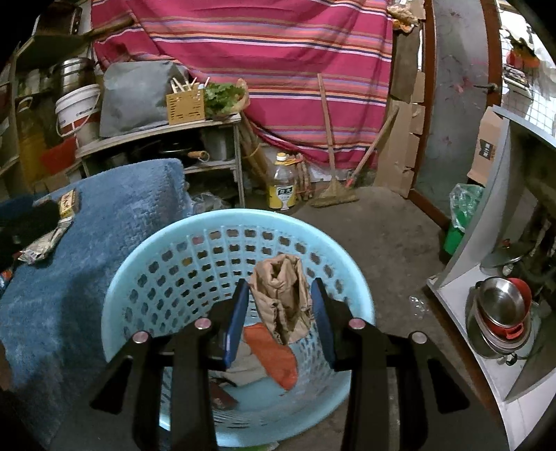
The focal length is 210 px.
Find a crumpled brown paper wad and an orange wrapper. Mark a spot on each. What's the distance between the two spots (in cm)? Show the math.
Crumpled brown paper wad: pixel (282, 295), depth ~ 11.5 cm
Orange wrapper: pixel (275, 358), depth ~ 31.3 cm
Gap across the image ~ 18.3 cm
Depth gap = 31.3 - 11.5 = 19.8 cm
Distance = sqrt(gap across the image**2 + depth gap**2) = sqrt(18.3**2 + 19.8**2) = 27.0 cm
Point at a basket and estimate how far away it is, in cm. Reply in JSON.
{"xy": [146, 250], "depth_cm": 20.5}
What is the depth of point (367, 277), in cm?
82.9
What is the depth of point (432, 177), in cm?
111.5
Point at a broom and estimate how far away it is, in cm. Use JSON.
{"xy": [333, 166], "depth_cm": 127.8}
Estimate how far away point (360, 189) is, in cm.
145.6
